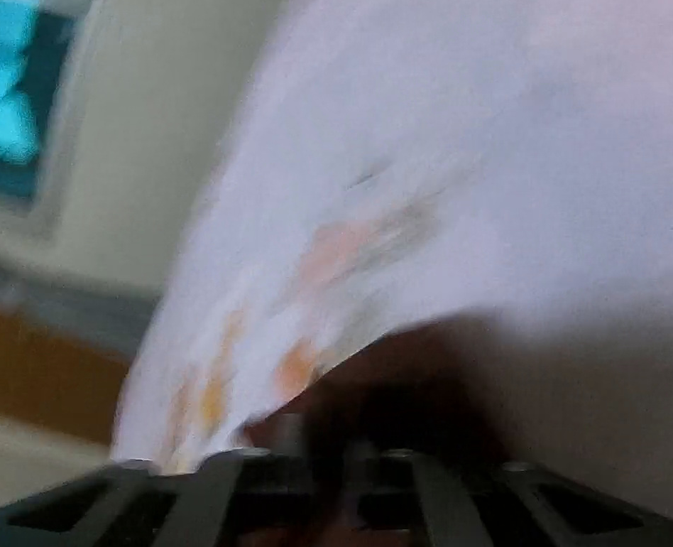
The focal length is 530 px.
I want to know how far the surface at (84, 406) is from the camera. 2.16 metres from the camera.
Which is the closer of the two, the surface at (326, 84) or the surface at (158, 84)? The nearer one is the surface at (326, 84).
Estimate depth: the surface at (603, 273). The surface at (603, 273) sits about 0.12 metres away.
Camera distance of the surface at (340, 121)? 0.33 metres.
